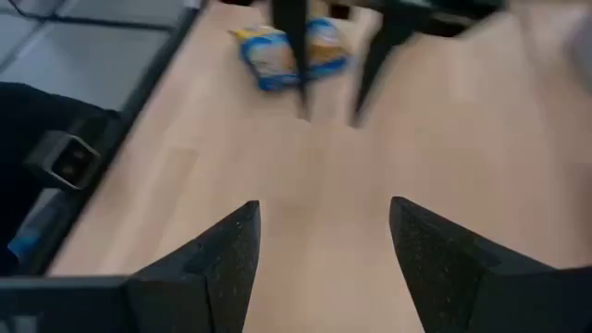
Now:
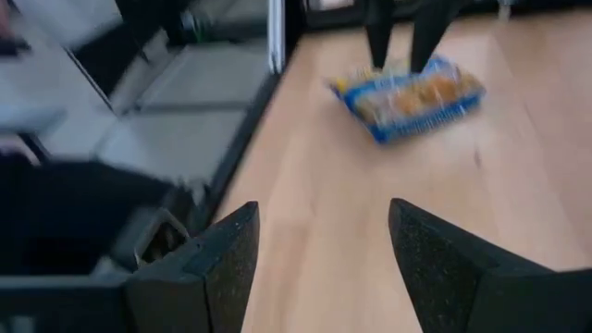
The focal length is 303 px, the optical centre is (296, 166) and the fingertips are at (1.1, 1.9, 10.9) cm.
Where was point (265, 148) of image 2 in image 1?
[173, 84]
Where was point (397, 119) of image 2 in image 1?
[280, 73]
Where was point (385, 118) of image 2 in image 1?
[271, 71]
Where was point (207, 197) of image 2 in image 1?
[117, 124]
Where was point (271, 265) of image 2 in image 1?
[159, 188]
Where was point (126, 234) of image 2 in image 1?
[36, 151]
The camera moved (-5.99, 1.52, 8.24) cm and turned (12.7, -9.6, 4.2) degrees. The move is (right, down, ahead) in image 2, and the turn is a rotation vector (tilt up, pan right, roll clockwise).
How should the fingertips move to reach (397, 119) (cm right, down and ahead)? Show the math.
Match in image 1: (280, 73)
Lens distortion: small
With the camera's turn undone = (280, 73) rotated by (-12.7, 9.6, -4.2) degrees = (327, 142)
Shift in x = 327 − 397 = -70 px
Pixels from centre = 327 − 296 = 31 px
Depth = (focal length × move right − pixels from centre × move ahead) / shift = (303 × (-5.99) − 31 × 8.24) / (-70) = (-1814.97 − 255.44) / (-70) = -2070.41 / (-70) = 29.6 cm
Right of the camera = (x − centre x) × depth / focal length = (397 − 296) × 29.6 / 303 = 9.9 cm
Down from the camera = (y − centre y) × depth / focal length = (119 − 166) × 29.6 / 303 = -4.6 cm
From the fingertips = (right, down, depth) − fingertips = (9.9, -4.6, 29.6) − (1.1, 1.9, 10.9) = (8.8, -6.5, 18.7) cm
Between the fingers? no
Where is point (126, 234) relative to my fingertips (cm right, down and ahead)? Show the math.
Match in image 1: (36, 151)
Lens distortion: small, but the shift is too small to rely on once the turn is undone
Depth ≈ 22.0 cm
Right of the camera ≈ -12.5 cm
Down from the camera ≈ 5.0 cm
From the fingertips = (right, down, depth) − fingertips = (-12.5, 5.0, 22.0) − (1.1, 1.9, 10.9) = (-13.6, 3.1, 11.1) cm
Between the fingers? no
